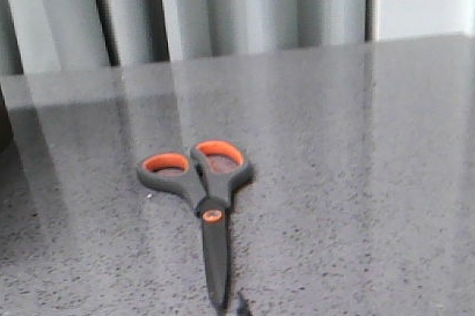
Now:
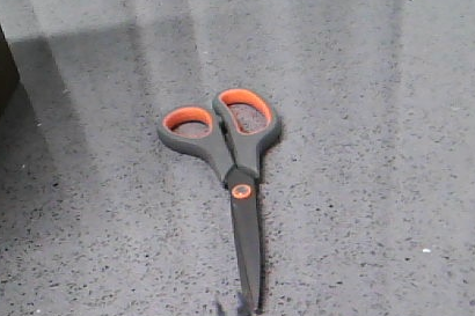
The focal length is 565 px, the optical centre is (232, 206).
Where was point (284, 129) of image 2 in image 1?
[256, 173]
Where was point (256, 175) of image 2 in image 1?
[227, 205]
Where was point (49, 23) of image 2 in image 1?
[43, 97]
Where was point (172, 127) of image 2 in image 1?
[150, 170]
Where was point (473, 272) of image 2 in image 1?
[427, 280]
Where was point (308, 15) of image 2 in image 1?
[282, 93]
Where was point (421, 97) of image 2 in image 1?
[382, 151]
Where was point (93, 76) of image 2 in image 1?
[80, 135]
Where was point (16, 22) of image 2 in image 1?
[12, 96]
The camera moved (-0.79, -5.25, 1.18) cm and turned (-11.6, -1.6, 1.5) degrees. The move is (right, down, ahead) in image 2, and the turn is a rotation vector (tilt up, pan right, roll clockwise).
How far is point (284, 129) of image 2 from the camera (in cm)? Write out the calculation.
Match in image 1: (256, 173)
Lens distortion: small
With the camera's turn undone = (256, 173) rotated by (11.6, 1.6, -1.5) degrees = (271, 54)
Parallax in y = 54 − 129 = -75 px
Pixels from centre = 54 − 206 = -152 px
Depth = (focal length × move down − pixels from centre × move ahead) / parallax = (565 × (-5.25) − (-152) × 1.18) / (-75) = (-2966.25 − (-179.36)) / (-75) = -2786.89 / (-75) = 37.2 cm
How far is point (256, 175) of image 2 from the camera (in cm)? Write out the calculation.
Match in image 1: (227, 205)
Lens distortion: small
With the camera's turn undone = (227, 205) rotated by (11.6, 1.6, -1.5) degrees = (241, 89)
Parallax in y = 89 − 175 = -86 px
Pixels from centre = 89 − 206 = -117 px
Depth = (focal length × move down − pixels from centre × move ahead) / parallax = (565 × (-5.25) − (-117) × 1.18) / (-86) = (-2966.25 − (-138.06)) / (-86) = -2828.19 / (-86) = 32.9 cm
